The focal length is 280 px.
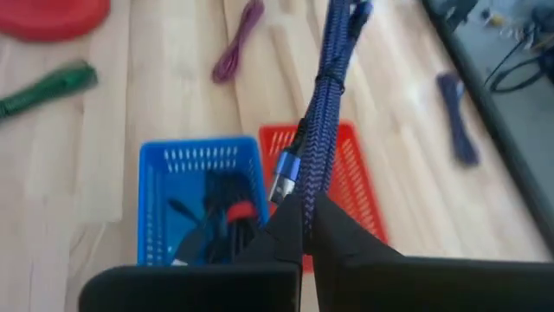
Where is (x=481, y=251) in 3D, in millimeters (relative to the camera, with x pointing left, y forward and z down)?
(-266, 356, 120)

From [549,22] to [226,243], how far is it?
2939 millimetres

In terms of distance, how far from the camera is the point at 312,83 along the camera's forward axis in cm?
41.2

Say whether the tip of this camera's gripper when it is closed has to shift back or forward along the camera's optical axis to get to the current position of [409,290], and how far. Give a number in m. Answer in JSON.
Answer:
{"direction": "back", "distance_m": 0.071}

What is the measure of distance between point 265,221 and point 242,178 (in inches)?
2.50

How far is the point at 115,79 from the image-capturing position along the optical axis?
1.163 feet

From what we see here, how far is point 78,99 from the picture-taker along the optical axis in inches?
13.15

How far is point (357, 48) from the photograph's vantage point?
462mm

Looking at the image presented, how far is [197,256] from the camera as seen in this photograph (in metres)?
0.228

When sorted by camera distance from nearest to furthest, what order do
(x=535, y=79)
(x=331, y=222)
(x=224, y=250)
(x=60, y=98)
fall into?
(x=331, y=222) → (x=224, y=250) → (x=60, y=98) → (x=535, y=79)

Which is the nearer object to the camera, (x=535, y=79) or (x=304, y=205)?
(x=304, y=205)

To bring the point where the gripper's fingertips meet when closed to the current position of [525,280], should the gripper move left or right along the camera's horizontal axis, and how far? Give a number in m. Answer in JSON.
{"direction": "right", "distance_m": 0.021}

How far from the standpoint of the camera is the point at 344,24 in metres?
0.125

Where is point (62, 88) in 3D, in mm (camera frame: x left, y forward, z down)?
(249, 327, -81)

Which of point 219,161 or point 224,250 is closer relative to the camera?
point 224,250

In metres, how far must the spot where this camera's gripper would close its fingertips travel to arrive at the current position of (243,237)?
0.166

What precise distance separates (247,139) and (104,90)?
201 millimetres

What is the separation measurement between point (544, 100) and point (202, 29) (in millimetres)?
2329

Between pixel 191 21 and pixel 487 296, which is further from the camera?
pixel 191 21

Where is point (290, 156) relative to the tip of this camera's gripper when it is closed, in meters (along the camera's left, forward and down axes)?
(0.004, 0.005, -0.019)

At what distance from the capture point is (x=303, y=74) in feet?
1.369

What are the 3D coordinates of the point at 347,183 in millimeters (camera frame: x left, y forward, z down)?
(-87, 332, 30)

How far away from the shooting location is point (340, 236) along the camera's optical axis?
0.071 meters

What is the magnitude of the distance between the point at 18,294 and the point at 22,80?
0.239 meters

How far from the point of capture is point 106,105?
0.338m

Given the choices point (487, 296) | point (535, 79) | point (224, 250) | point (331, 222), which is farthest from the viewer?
point (535, 79)

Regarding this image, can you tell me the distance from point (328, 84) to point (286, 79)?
30.3cm
